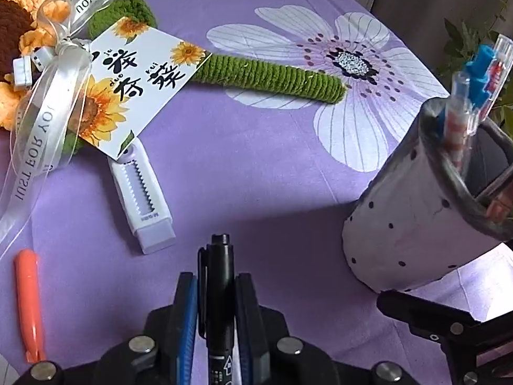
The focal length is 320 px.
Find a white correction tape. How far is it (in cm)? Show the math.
Position in the image: (140, 201)
Edges: (121, 204), (160, 188)
Size in the image = √((160 − 121)² + (204 − 188)²) = 42 px
True size ≈ 2.5 cm
Distance = focal length × true size ÷ size in the image = 320 × 2.5 ÷ 42 = 19.0 cm
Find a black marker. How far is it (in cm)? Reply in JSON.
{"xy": [218, 348], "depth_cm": 11.0}
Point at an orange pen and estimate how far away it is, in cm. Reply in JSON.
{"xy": [31, 306], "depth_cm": 15.1}
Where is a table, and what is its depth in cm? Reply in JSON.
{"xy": [271, 174], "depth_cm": 20.8}
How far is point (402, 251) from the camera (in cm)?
13.2
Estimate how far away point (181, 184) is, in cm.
20.2
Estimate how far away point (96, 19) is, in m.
0.23
